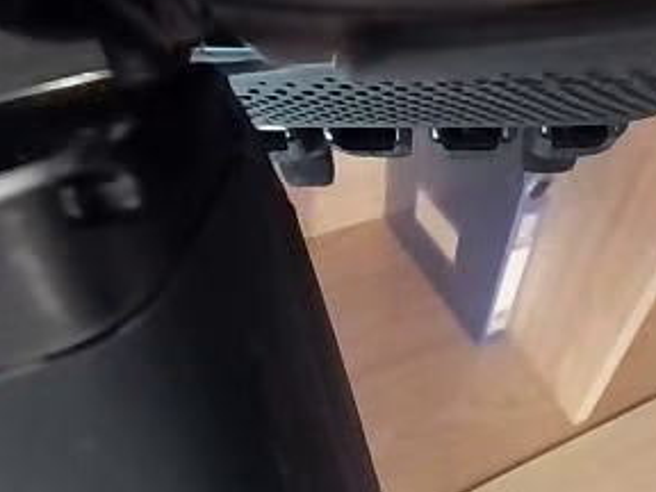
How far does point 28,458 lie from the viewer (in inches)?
1.96

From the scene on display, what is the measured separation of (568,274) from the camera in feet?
1.931

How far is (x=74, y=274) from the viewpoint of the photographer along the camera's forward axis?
4.8 centimetres

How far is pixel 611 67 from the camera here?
0.060m

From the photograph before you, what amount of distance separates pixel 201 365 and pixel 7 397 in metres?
0.013

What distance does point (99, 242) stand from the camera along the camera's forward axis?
0.160 ft

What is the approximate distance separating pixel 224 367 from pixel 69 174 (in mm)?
18

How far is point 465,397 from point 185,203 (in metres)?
0.683

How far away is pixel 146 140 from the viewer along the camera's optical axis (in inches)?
2.06

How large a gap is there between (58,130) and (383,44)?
0.99 inches

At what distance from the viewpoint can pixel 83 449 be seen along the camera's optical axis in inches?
1.97

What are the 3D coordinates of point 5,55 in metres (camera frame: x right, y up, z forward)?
(-0.023, 0.013, 0.052)

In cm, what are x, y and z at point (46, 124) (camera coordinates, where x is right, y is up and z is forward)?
(-2.0, 0.9, 5.2)

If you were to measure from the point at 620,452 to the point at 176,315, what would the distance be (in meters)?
0.713

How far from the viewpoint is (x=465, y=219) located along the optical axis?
2.200 feet

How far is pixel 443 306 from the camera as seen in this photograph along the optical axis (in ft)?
2.551

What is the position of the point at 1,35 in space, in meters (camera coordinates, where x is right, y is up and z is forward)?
(-0.023, 0.015, 0.052)
